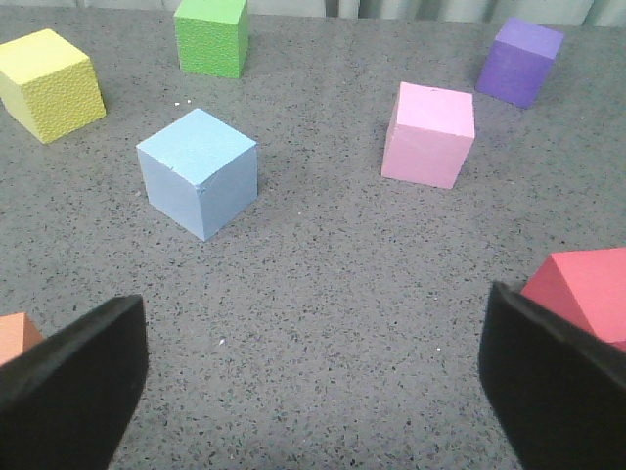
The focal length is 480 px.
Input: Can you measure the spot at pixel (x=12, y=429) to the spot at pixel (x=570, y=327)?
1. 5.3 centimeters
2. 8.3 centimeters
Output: 2
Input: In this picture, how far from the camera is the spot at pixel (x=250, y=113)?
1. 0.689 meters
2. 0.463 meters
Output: 2
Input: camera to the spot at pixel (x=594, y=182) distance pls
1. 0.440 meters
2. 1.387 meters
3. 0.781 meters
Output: 1
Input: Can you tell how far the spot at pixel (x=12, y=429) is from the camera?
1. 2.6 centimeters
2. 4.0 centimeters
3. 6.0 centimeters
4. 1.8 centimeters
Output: 3
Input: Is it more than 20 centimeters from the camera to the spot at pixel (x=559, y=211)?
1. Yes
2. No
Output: 1
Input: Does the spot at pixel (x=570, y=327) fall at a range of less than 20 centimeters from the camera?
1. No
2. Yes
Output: 2
